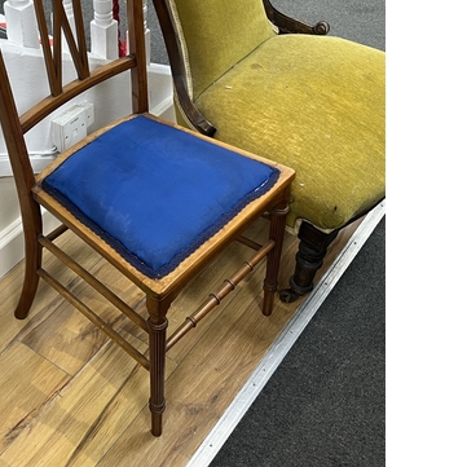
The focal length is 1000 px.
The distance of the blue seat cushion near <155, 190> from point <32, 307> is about 0.5 meters.
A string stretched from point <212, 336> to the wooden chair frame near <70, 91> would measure 0.6 meters.
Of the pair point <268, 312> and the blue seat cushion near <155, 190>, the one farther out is point <268, 312>.
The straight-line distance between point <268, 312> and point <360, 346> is 0.2 meters.
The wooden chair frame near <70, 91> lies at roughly 1.8 meters from the camera.
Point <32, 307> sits 2.1 meters from the camera.
